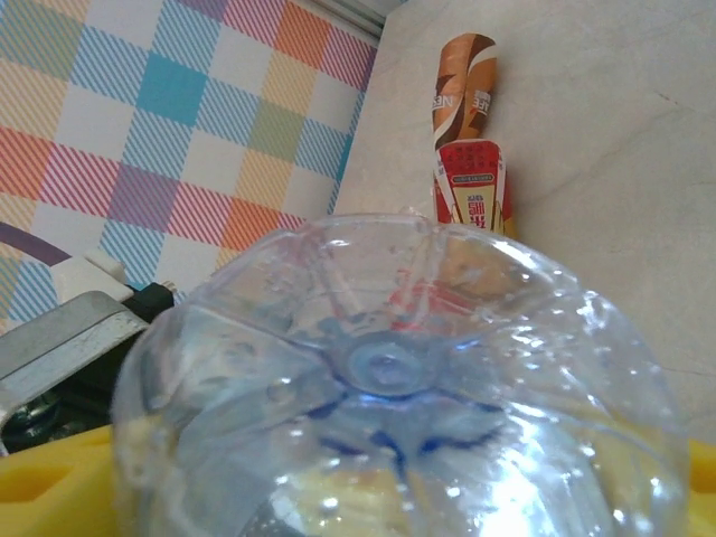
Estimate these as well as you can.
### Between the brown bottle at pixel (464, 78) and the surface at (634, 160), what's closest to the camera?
The surface at (634, 160)

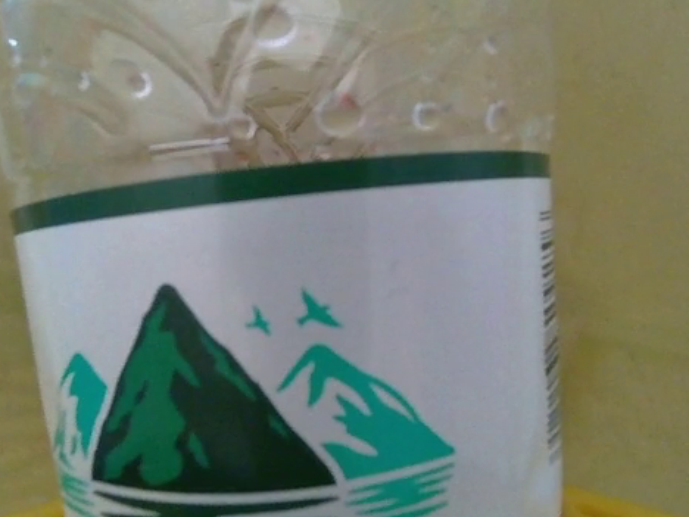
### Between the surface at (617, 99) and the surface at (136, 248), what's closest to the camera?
The surface at (136, 248)

